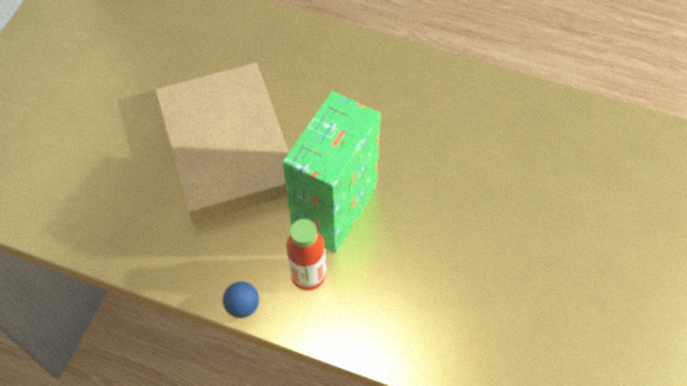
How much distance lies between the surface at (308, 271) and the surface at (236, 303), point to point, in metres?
0.094 m.

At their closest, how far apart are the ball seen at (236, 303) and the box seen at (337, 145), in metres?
0.097 m.

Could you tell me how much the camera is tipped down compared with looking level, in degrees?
61°.

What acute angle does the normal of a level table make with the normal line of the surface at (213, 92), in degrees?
0°.

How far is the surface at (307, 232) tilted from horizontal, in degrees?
0°.

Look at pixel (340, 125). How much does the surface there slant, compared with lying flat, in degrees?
0°.

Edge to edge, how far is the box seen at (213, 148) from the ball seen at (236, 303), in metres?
0.110 m.

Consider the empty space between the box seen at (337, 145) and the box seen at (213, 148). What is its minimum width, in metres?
0.021 m.

